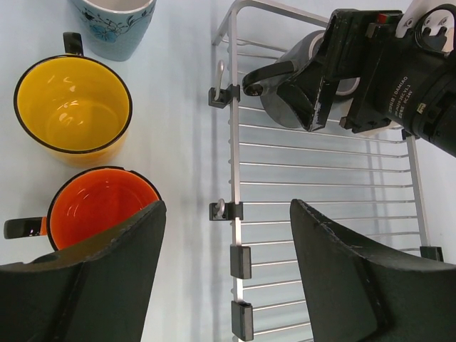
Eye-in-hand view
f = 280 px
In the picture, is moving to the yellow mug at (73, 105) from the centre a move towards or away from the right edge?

away from

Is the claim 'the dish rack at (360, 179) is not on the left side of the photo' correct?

yes

